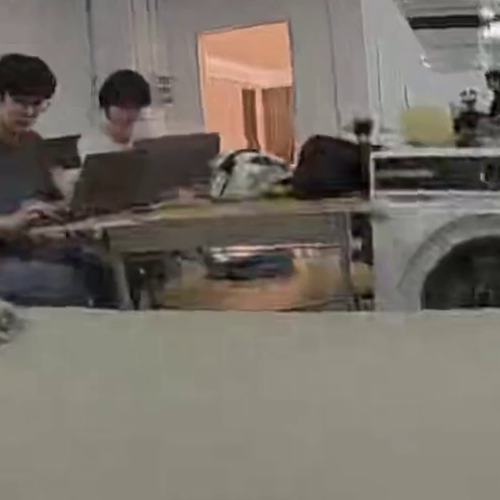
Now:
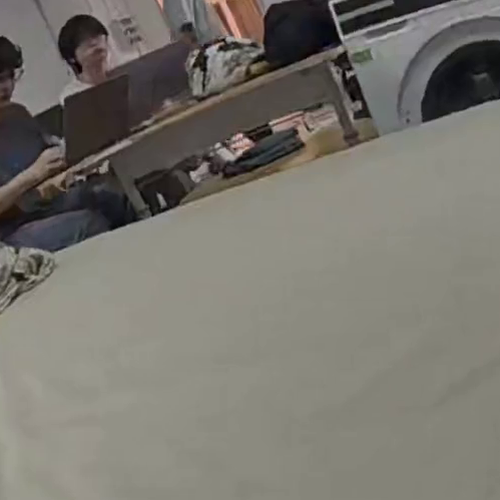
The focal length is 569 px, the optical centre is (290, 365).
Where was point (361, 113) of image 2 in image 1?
[360, 256]
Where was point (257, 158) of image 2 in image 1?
[248, 269]
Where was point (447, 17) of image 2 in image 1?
[476, 204]
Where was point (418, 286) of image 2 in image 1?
out of view
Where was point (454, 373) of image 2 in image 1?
out of view
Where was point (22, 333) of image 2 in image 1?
out of view
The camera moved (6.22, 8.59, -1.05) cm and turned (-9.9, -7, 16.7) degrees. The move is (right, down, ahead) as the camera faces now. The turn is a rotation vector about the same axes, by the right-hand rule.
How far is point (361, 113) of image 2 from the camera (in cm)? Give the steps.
Match in image 1: (360, 256)
Lens distortion: too large to triangulate
Depth: about 144.6 cm
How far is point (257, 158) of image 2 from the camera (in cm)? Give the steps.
Match in image 1: (248, 269)
Lens distortion: too large to triangulate
Depth: about 200.5 cm
